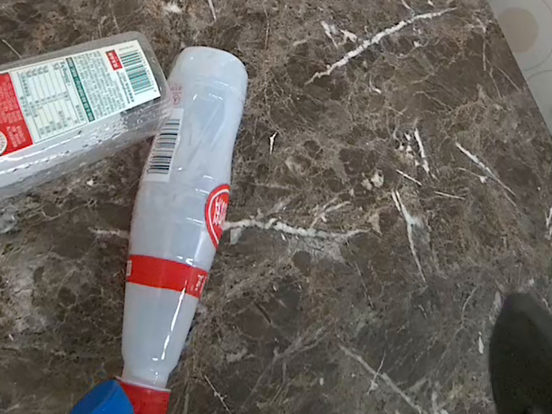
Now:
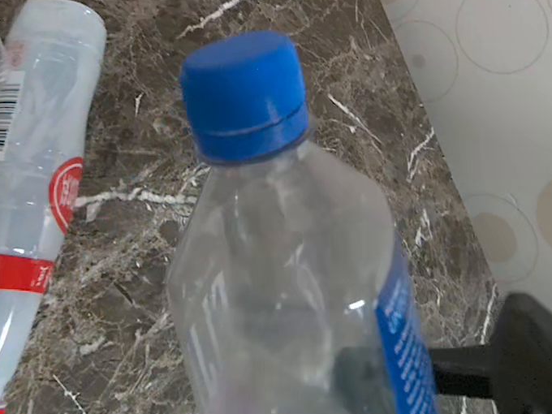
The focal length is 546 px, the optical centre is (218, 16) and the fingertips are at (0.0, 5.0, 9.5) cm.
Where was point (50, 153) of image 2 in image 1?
[205, 179]
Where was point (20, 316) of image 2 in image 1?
[183, 315]
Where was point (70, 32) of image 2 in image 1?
[219, 77]
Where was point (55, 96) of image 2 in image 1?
[208, 130]
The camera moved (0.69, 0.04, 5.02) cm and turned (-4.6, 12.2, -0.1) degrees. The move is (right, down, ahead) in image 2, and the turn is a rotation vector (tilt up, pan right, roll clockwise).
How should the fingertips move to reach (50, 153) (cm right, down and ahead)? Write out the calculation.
Same point in image 1: (205, 179)
Lens distortion: small
Without the rotation = (205, 179) rotated by (4.6, -12.2, 0.1) degrees = (87, 136)
Shift in x = 87 - 50 = 37 px
Pixels from centre = 87 - 218 = -131 px
Depth = (focal length * move right - pixels from centre * move ahead) / shift = (546 * 0.69 - (-131) * 5.02) / 37 = (376.74 - (-657.62)) / 37 = 1034.36 / 37 = 28.0 cm
Right of the camera ≈ -8.7 cm
Down from the camera ≈ 6.6 cm
From the fingertips = (right, down, depth) - fingertips = (-8.7, 6.6, 28.0) - (0.0, 5.0, 9.5) = (-8.7, 1.6, 18.5) cm
Is that point where the fingertips would close? no
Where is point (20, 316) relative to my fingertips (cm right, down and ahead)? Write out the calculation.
Same point in image 1: (183, 315)
Lens distortion: small
Without the rotation = (183, 315) rotated by (4.6, -12.2, 0.1) degrees = (66, 270)
Shift in x = 66 - 20 = 46 px
Pixels from centre = 66 - 218 = -152 px
Depth = (focal length * move right - pixels from centre * move ahead) / shift = (546 * 0.69 - (-152) * 5.02) / 46 = (376.74 - (-763.04)) / 46 = 1139.78 / 46 = 24.8 cm
Right of the camera ≈ -9.0 cm
Down from the camera ≈ 12.8 cm
From the fingertips = (right, down, depth) - fingertips = (-9.0, 12.8, 24.8) - (0.0, 5.0, 9.5) = (-9.0, 7.8, 15.3) cm
Is that point where the fingertips would close? no
